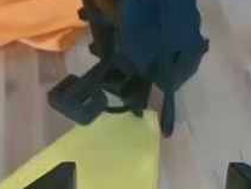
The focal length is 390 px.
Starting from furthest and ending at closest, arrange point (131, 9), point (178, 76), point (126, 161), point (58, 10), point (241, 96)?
point (58, 10), point (241, 96), point (126, 161), point (178, 76), point (131, 9)

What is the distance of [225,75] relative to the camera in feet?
1.620

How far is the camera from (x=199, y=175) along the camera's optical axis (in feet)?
1.384

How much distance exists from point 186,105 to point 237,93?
6.5cm

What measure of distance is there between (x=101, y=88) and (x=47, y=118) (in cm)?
12.4

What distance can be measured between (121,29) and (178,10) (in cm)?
4.4

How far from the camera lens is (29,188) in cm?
8.6

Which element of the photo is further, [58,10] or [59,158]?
[58,10]

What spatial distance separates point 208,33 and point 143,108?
0.536 feet

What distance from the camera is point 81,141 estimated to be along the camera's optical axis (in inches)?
17.26

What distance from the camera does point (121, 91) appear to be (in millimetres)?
381

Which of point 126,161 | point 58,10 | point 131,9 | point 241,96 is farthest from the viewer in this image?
point 58,10

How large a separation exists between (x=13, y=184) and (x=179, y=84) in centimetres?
20.7

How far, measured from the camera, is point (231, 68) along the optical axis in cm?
50.0

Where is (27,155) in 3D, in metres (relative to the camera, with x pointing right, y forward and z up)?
(-0.111, 0.438, -0.069)

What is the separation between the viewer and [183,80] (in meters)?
0.351

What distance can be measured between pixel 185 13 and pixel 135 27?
4.0 centimetres

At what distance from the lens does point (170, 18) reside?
28.0 cm

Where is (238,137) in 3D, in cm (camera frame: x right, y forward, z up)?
(12.8, 44.6, -4.9)

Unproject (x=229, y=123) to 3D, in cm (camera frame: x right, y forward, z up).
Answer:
(12.1, 45.6, -3.3)

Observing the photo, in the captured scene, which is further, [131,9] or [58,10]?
[58,10]

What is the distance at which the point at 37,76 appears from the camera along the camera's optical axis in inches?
19.63

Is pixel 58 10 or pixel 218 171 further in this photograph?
pixel 58 10
